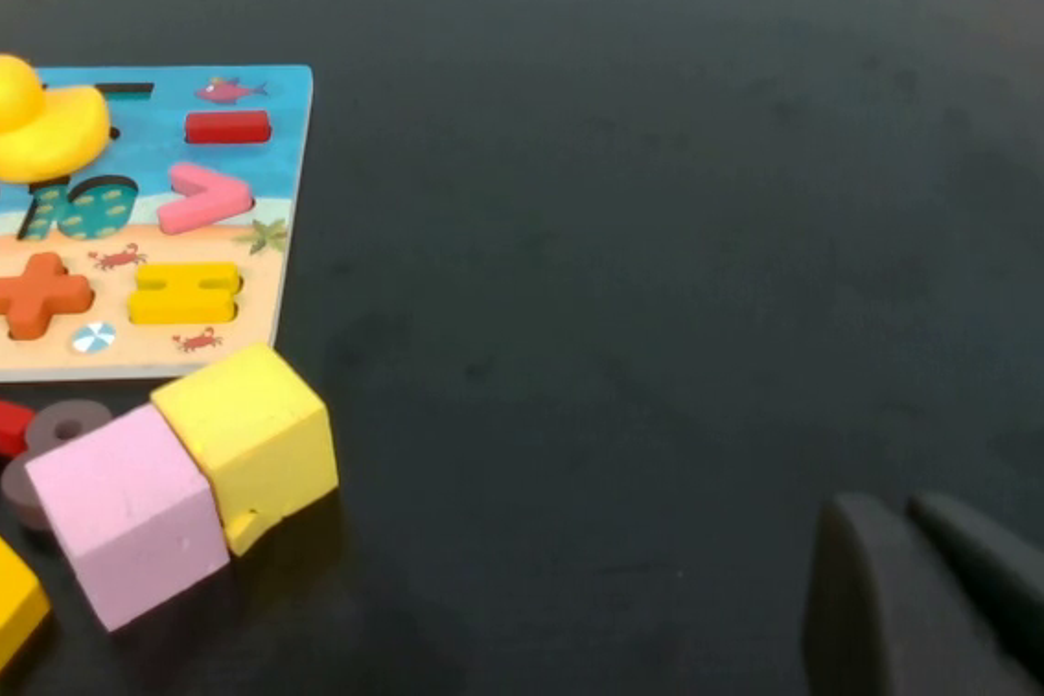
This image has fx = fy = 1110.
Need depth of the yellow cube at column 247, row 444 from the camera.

28 centimetres

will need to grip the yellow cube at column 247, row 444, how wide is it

4 centimetres

